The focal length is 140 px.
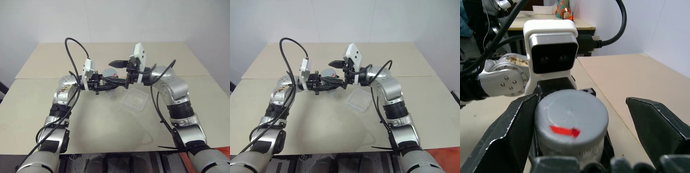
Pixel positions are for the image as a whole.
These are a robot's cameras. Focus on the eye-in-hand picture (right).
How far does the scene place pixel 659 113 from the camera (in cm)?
6.9

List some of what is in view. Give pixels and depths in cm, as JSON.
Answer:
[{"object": "lid", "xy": [571, 114], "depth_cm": 8.4}]

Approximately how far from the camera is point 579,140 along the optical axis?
0.233 feet

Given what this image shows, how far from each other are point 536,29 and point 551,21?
0.058 feet

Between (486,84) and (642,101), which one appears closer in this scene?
(642,101)

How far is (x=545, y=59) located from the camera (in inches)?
4.85

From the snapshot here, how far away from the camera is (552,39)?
0.114 m

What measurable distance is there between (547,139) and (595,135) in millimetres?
25

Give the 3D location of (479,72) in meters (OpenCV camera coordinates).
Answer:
(-0.122, -0.019, 0.183)

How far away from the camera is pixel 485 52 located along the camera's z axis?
15.0cm

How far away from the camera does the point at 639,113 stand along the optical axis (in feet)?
0.281

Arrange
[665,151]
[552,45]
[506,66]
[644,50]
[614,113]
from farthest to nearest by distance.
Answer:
[644,50]
[614,113]
[506,66]
[552,45]
[665,151]

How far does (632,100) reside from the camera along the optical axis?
9.4 cm

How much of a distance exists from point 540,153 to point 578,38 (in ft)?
0.345

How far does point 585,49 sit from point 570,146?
0.104 meters

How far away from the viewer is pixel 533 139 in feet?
0.307

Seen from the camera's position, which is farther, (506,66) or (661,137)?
(506,66)

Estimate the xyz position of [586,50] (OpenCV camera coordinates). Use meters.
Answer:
(0.014, -0.038, 0.148)
